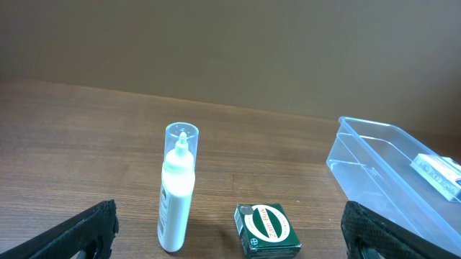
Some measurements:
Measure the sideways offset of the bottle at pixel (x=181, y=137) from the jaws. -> 4.0 centimetres left
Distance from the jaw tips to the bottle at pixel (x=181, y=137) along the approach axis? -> 10.2 centimetres
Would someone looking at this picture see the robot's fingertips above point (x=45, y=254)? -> yes
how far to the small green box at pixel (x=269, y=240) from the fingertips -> 19.3 centimetres
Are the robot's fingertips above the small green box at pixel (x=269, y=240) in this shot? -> yes
